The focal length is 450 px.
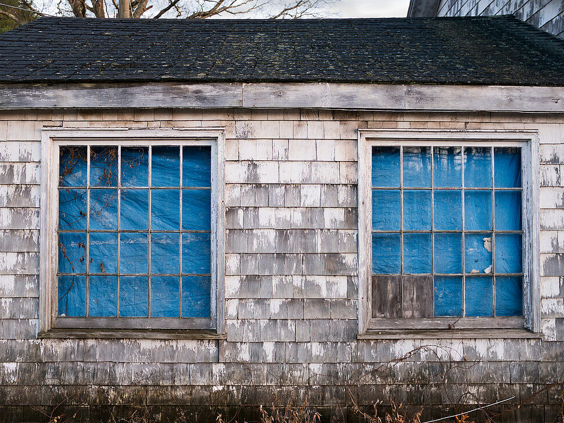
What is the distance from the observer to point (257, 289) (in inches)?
150

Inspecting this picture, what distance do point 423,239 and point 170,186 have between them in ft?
7.32

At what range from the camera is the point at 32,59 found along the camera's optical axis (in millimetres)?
4217

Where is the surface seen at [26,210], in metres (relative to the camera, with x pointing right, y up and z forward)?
(-2.15, 0.01, 3.84)

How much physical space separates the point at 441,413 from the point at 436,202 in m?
1.79

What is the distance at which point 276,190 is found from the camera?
382cm

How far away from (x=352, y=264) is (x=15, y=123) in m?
3.09

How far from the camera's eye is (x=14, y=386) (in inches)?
150

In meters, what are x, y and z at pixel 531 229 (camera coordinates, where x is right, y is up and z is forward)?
(2.13, -0.16, 3.84)

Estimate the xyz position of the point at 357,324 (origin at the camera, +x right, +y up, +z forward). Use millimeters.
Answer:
(630, -944, 3780)

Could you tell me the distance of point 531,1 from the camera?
19.2 feet

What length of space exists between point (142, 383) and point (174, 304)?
69 centimetres

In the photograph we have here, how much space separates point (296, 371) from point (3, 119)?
3265 mm

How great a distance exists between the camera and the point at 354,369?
3.78 meters

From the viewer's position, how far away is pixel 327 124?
12.6 ft

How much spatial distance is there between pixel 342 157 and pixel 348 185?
0.24 meters

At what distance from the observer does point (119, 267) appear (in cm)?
388

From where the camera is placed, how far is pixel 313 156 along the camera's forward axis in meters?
3.84
